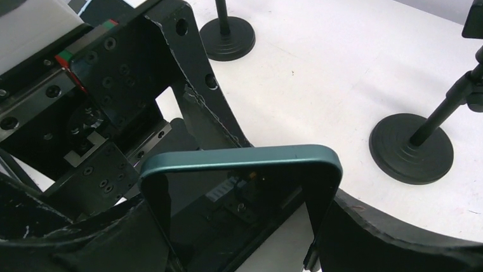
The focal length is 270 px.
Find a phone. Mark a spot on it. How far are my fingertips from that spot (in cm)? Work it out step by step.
Where the fingertips would meet: pixel (245, 180), depth ≈ 14.9 cm
Phone: pixel (224, 194), depth ≈ 9.9 cm
Forward = object depth - fingertip depth = 9.9 - 14.9 = -5.0 cm
Right of the fingertips ≈ -0.7 cm
Down from the fingertips ≈ -0.1 cm
Total distance = √(forward² + right² + down²) = √((-5.0)² + (-0.7)² + (-0.1)²) = 5.0 cm
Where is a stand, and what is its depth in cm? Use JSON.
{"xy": [228, 32], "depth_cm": 52.2}
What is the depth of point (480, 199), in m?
0.36
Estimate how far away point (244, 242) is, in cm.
12.1
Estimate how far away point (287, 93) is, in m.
0.47
